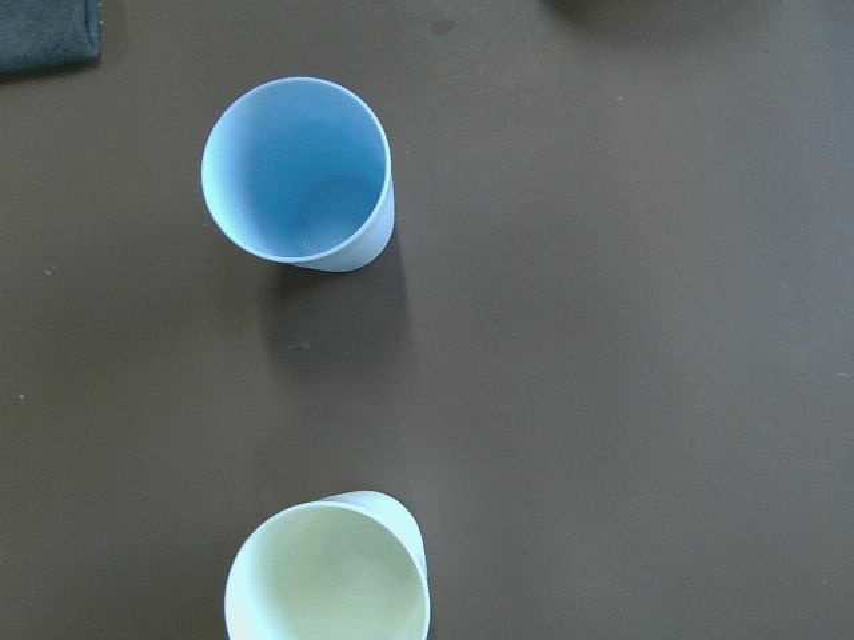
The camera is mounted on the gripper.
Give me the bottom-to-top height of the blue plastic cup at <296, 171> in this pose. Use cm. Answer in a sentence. It's 8.3 cm tall.
